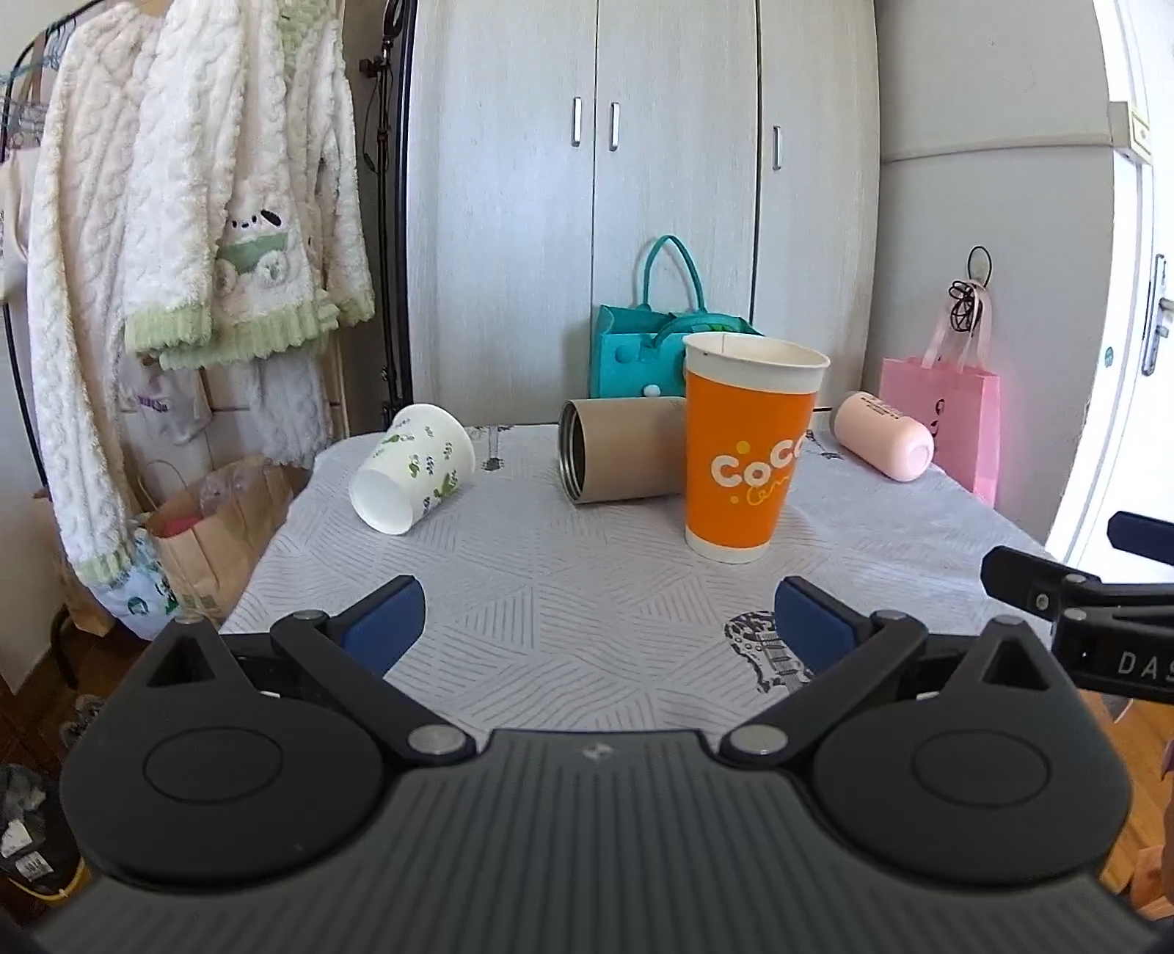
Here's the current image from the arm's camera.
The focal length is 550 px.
Suppose a light puff of air blows the pink bottle located at (883, 434) slightly toward the camera's left. Do the pink bottle located at (883, 434) and the white leaf-print cup located at (411, 469) end up closer together or further apart?
Answer: closer together
If a zoomed-in crop is centered on the white leaf-print cup located at (411, 469) and I want it on the orange paper cup located at (744, 448) instead, which way do I slide the crop, left or right?
Answer: right
